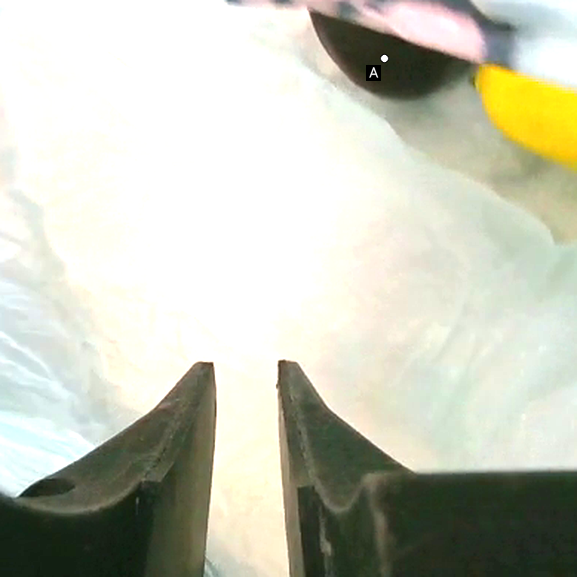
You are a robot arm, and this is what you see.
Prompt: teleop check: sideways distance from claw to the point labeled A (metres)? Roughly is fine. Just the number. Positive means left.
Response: -0.05

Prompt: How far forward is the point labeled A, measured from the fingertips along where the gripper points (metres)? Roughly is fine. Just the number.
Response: 0.14

